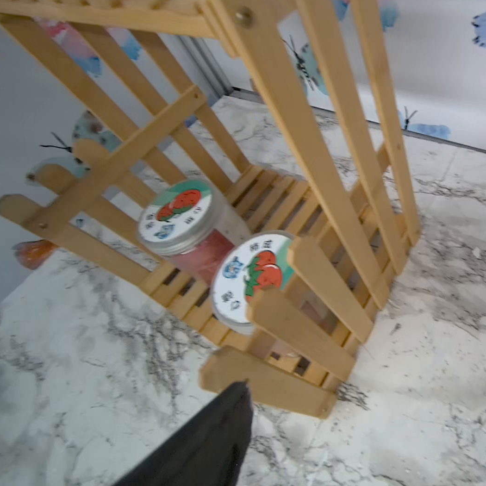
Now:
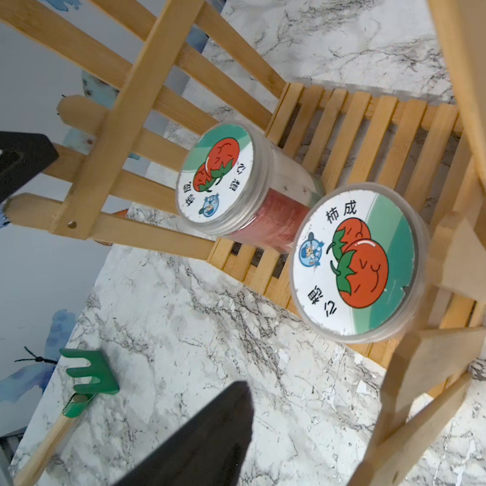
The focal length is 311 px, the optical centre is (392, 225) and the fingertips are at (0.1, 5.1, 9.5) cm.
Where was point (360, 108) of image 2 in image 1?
[300, 191]
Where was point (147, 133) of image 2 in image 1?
[130, 174]
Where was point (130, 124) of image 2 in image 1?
[120, 166]
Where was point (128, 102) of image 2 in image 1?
[126, 151]
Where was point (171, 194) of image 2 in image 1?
[131, 222]
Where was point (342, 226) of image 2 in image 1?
[259, 254]
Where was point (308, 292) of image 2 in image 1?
[223, 294]
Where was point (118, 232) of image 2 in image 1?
[75, 241]
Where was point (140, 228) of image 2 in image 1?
[93, 244]
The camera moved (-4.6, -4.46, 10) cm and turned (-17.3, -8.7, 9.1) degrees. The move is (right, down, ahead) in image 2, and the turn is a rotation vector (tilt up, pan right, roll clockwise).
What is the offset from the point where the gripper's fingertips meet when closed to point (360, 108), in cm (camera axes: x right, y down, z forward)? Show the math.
In image 1: (300, 191)
Lens distortion: small
Corrected for the turn = (300, 191) rotated by (17.3, 8.7, -9.1) degrees = (333, 105)
Disparity in x = 333 − 360 = -27 px
Pixels from centre = 333 − 392 = -59 px
Depth = (focal length × move right − pixels from centre × move ahead) / disparity = (311 × (-4.6) − (-59) × 10) / (-27) = (-1430.6 − (-590)) / (-27) = -840.6 / (-27) = 31.1 cm
Right of the camera ≈ -3.2 cm
Down from the camera ≈ -10.9 cm
Offset = (right, down, depth) − fingertips = (-3.2, -10.9, 31.1) − (0.1, 5.1, 9.5) = (-3.3, -16.0, 21.6) cm
Is that point where the fingertips would close? no
